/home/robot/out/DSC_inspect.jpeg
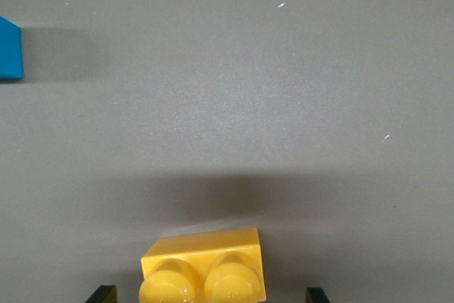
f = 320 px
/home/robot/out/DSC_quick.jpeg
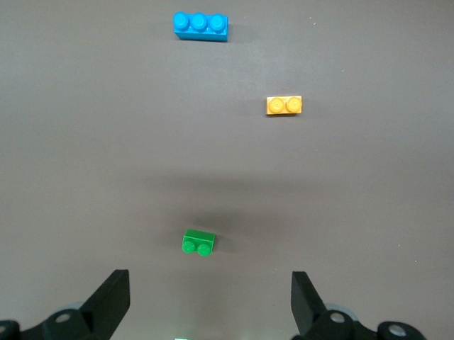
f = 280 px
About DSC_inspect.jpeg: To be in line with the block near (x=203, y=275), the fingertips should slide 0.5 cm left.
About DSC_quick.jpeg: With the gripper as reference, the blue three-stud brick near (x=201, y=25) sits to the left.
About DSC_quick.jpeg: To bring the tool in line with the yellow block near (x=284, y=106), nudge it right.
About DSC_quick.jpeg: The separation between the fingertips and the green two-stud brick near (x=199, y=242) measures 40.5 cm.
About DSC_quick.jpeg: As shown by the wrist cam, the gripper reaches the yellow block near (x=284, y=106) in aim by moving up.
